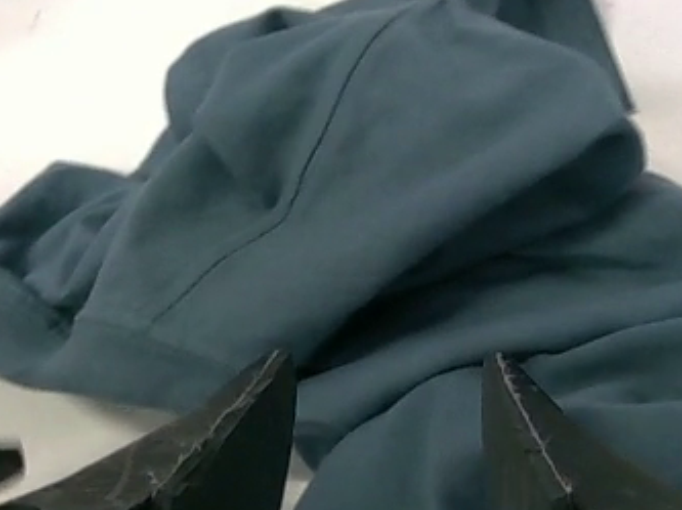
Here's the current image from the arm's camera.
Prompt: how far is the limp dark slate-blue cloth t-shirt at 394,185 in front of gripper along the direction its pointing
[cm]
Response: 7.9 cm

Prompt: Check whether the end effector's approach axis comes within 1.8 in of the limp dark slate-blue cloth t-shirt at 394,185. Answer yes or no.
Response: Yes

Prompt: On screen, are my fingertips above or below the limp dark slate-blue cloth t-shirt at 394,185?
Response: Below

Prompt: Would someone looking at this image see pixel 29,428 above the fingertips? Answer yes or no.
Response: No

